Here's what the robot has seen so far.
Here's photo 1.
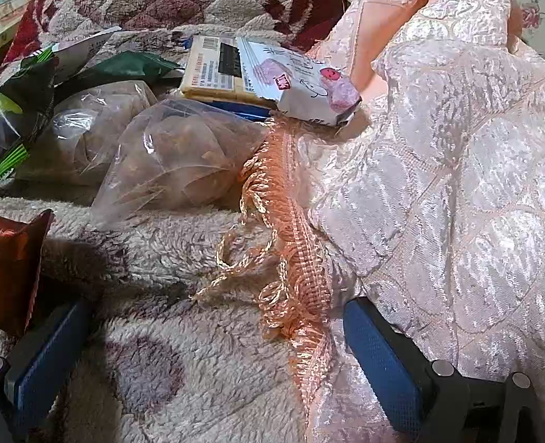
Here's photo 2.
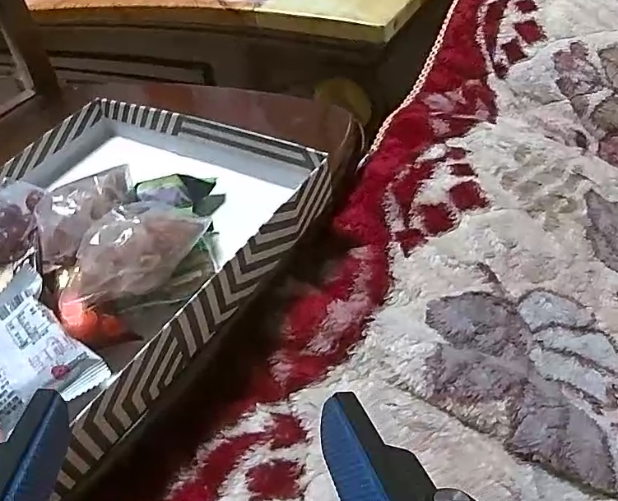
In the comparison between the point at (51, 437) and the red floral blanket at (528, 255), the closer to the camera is the point at (51, 437).
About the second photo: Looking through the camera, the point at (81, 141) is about thirty-nine centimetres away.
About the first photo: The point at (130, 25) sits thirty centimetres from the camera.
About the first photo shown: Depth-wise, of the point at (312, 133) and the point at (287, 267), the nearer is the point at (287, 267).
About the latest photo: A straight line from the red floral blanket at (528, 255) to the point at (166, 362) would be twenty-three centimetres long.
